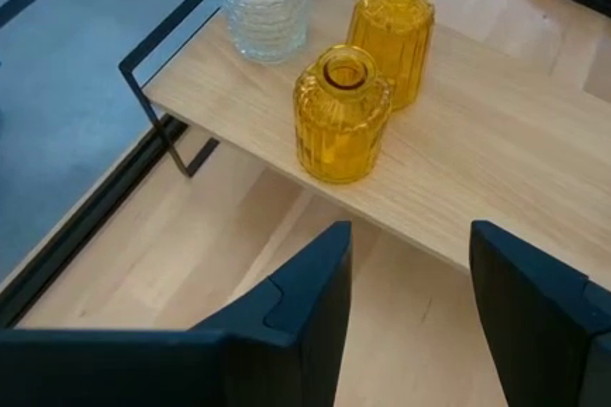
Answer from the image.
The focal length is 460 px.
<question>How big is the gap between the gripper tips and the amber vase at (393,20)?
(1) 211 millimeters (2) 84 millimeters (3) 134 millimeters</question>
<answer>1</answer>
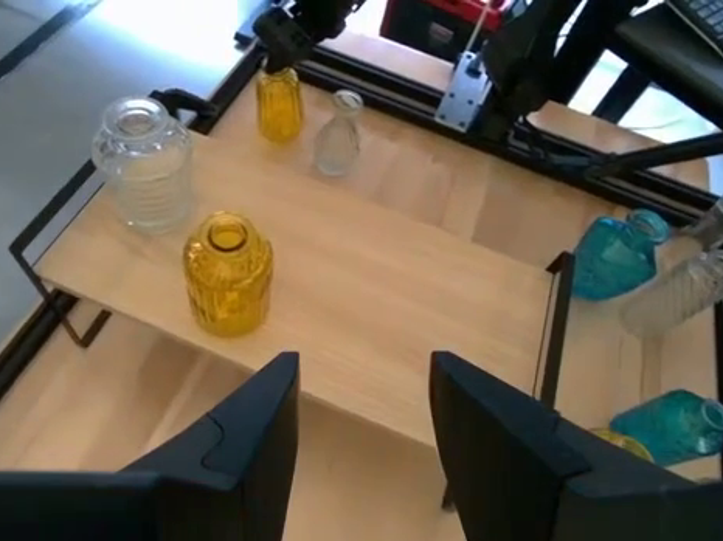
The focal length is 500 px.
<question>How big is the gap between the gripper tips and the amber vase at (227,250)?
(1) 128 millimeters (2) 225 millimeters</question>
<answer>2</answer>
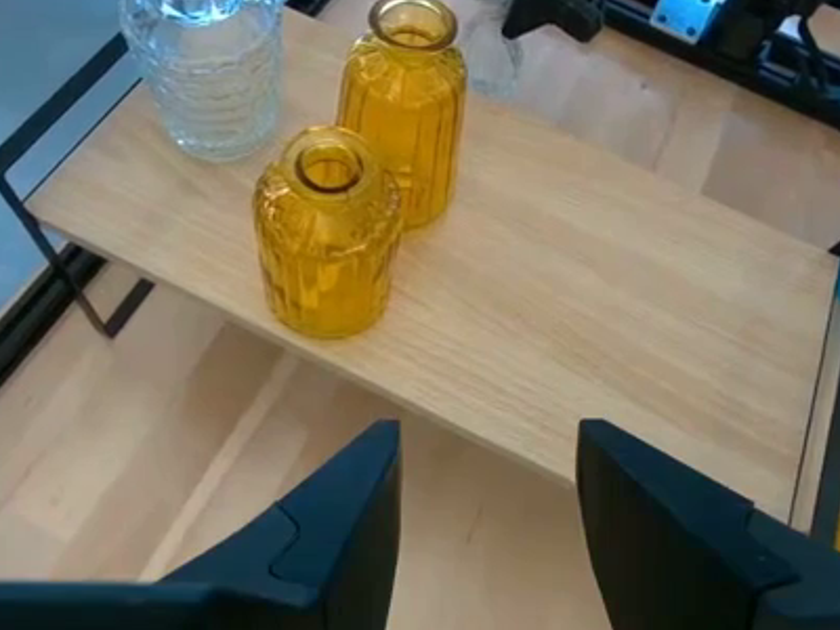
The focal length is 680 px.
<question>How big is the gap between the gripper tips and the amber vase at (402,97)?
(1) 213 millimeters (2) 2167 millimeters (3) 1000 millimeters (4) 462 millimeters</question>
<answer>1</answer>
